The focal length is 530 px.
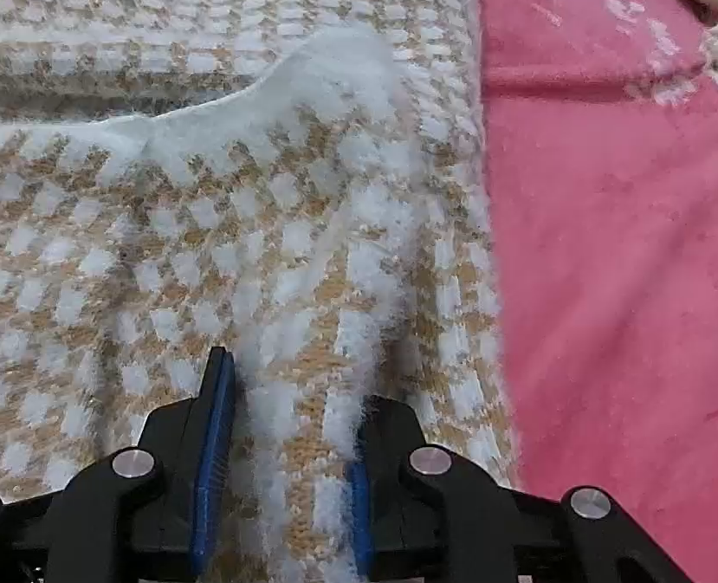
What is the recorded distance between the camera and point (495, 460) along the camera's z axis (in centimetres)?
11.5

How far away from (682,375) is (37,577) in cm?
18.1

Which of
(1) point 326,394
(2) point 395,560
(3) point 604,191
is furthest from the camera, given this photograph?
(3) point 604,191

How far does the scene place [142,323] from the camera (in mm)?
121

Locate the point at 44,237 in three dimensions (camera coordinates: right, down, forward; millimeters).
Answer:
(-78, -12, 117)

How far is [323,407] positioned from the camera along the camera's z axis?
0.098 metres

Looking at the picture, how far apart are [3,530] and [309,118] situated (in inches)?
4.05

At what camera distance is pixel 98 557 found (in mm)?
58

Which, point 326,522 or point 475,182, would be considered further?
point 475,182

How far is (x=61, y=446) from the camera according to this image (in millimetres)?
102

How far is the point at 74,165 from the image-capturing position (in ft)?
0.396

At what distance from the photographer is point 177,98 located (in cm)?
13.0

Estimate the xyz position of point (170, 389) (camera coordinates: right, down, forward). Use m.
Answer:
(-0.042, 0.023, 0.116)

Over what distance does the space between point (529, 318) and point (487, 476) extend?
0.265 feet

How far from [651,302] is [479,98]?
92 mm

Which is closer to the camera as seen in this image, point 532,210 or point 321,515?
point 321,515

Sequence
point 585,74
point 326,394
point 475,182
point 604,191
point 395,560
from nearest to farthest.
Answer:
point 395,560 → point 326,394 → point 475,182 → point 604,191 → point 585,74

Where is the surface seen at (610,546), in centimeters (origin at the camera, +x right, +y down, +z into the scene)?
(3.8, 3.8, 6.6)

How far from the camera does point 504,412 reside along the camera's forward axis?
4.80 inches

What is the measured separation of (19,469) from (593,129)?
0.244 meters

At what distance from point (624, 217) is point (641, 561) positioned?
6.05 inches

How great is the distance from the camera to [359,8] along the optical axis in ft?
0.577

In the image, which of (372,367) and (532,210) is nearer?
(372,367)
